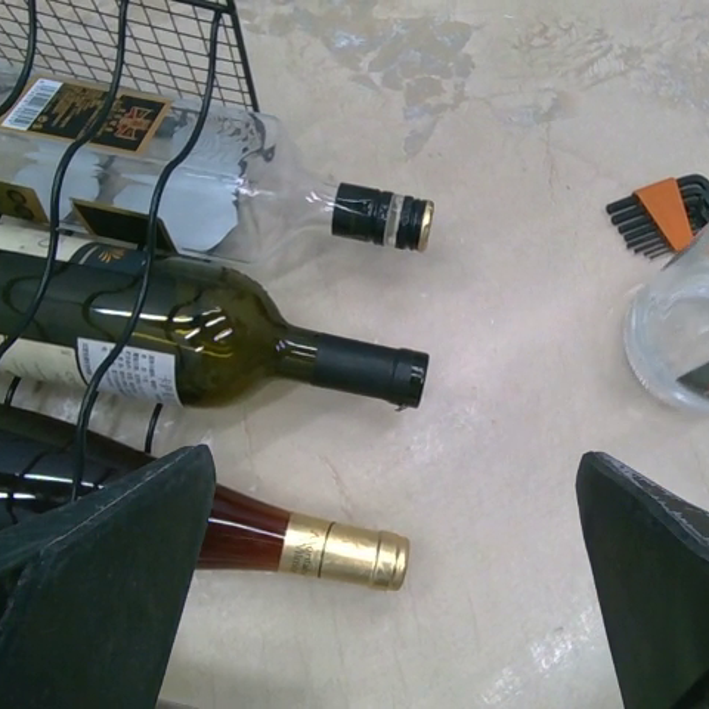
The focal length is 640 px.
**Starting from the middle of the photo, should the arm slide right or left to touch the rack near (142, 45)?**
left

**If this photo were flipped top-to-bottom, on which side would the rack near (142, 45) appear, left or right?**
left

